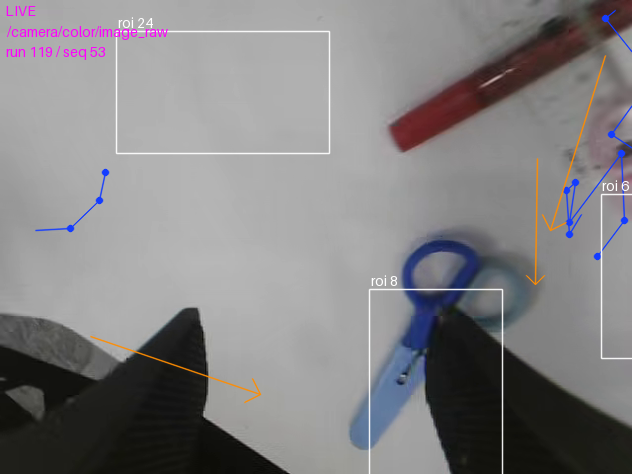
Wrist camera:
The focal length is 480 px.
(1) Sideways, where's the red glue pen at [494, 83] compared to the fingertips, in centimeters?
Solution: 6 centimetres to the right
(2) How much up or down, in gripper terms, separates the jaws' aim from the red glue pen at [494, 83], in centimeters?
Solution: 5 centimetres up
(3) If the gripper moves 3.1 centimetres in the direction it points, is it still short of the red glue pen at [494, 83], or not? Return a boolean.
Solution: true
